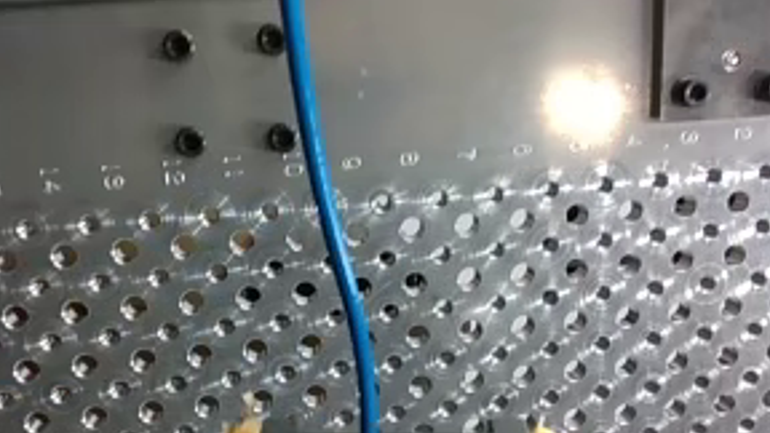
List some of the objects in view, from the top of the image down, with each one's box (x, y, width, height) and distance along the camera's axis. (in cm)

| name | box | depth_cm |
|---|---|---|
| black bolt | [257, 24, 29, 32] | 26.2 |
| black bolt | [160, 29, 35, 32] | 25.9 |
| black bolt | [671, 78, 40, 29] | 27.6 |
| black bolt | [265, 123, 32, 29] | 27.0 |
| black bolt | [174, 126, 32, 32] | 26.8 |

